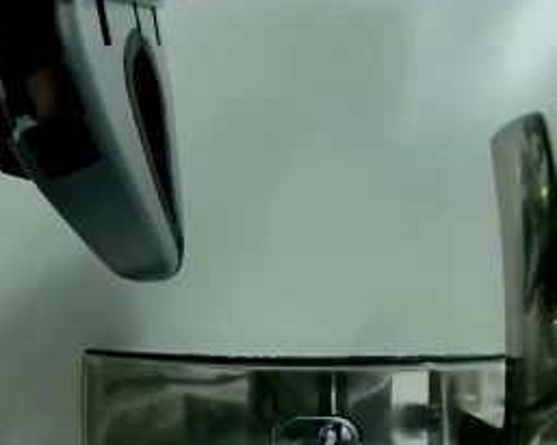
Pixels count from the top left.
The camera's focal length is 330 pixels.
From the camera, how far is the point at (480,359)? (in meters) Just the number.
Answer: 0.129
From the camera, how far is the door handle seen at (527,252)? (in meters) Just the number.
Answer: 0.088
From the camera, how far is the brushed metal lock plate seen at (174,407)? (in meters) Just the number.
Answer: 0.144
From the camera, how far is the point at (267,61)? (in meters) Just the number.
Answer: 0.212
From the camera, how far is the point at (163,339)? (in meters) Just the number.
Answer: 0.163
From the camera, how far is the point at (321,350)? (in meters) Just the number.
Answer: 0.147
